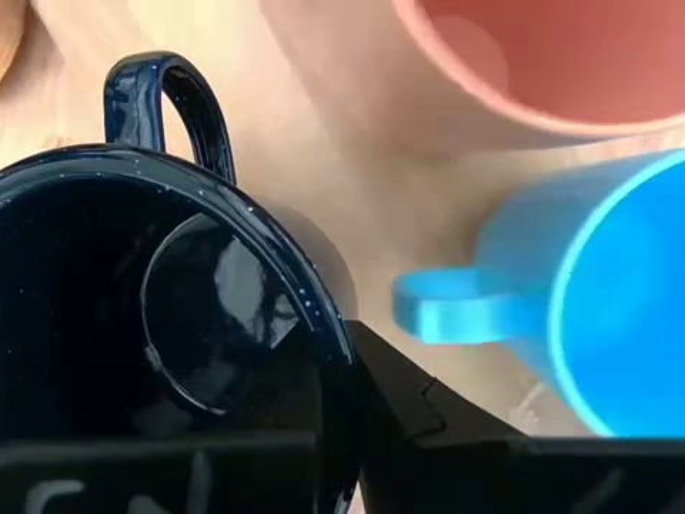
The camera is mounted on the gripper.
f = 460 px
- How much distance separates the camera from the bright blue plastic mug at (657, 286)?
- 0.199 metres.
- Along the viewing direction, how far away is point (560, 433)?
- 0.226 metres.
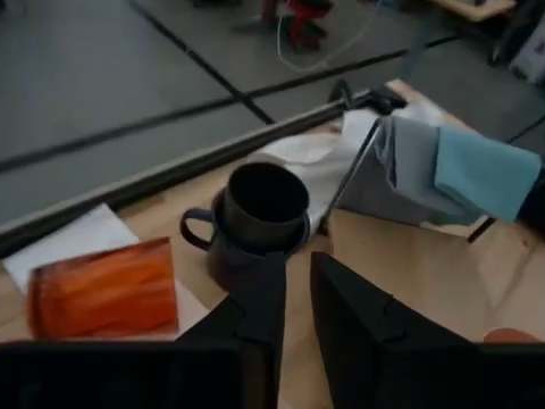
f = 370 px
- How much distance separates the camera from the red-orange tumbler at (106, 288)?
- 0.296 metres.
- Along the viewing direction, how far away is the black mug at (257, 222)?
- 0.316 metres.
